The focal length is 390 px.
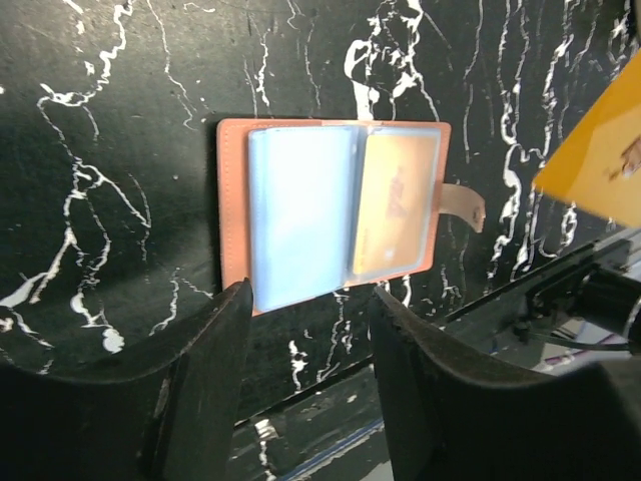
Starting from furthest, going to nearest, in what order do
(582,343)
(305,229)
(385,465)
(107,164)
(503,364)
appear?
1. (582,343)
2. (385,465)
3. (305,229)
4. (107,164)
5. (503,364)

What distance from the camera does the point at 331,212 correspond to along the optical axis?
0.723 feet

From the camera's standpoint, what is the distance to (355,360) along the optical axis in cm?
29.0

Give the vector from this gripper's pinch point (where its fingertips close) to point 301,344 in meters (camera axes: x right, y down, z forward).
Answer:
(-0.006, 0.047, 0.109)

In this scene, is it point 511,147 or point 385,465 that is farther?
point 385,465

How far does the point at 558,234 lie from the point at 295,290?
308 millimetres

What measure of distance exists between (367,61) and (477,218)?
118 millimetres

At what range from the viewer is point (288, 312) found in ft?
0.799

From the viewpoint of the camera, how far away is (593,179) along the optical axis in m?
0.175

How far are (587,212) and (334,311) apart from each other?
0.319 metres

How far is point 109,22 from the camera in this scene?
0.152m

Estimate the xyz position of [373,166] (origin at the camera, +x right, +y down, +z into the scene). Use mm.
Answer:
(34, -44, 227)

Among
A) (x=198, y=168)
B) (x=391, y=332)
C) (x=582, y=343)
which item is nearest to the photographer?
(x=391, y=332)

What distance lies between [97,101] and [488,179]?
0.268 metres

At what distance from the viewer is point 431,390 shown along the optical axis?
0.068 meters

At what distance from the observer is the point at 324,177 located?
211 mm

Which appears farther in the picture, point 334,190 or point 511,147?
point 511,147

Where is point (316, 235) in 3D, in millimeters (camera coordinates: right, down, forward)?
(2, -4, 220)

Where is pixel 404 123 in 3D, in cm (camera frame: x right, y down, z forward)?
(5.5, -7.2, 23.7)

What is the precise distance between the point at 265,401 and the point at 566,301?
0.350 m

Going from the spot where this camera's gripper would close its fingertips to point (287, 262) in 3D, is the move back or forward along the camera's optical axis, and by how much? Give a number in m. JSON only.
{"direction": "forward", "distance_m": 0.065}

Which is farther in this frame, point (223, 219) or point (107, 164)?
point (223, 219)

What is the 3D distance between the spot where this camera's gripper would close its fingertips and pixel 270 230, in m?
0.062

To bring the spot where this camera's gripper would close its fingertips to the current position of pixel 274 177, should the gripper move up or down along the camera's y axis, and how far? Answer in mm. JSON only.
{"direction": "up", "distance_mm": 51}

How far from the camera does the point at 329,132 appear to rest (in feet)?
0.670

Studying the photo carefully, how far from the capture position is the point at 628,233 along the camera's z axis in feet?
1.592

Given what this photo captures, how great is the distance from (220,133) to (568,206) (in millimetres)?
358
